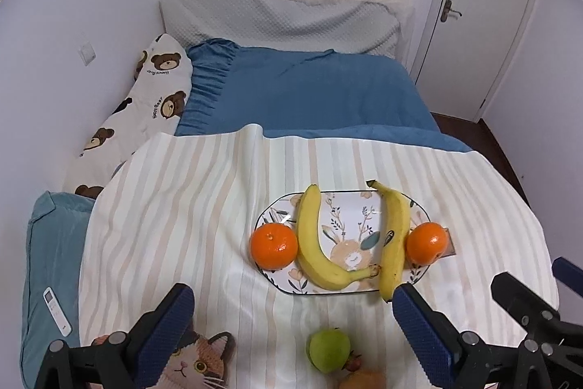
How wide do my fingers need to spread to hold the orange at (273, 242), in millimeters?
Close to 62 millimeters.
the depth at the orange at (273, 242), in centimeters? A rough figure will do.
31 centimeters, roughly.
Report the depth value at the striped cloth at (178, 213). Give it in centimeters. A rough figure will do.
The depth is 35 centimeters.
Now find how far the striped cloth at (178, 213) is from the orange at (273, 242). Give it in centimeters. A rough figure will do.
I'd say 16 centimeters.
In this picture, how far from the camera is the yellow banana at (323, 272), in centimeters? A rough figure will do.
Its depth is about 31 centimeters.
